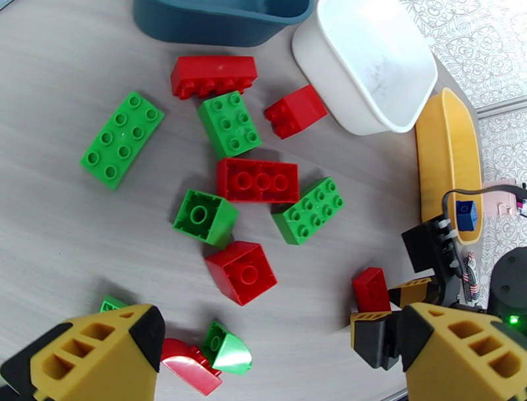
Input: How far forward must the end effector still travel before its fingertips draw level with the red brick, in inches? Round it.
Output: That'd be 6 inches.
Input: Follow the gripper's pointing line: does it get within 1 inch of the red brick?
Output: yes
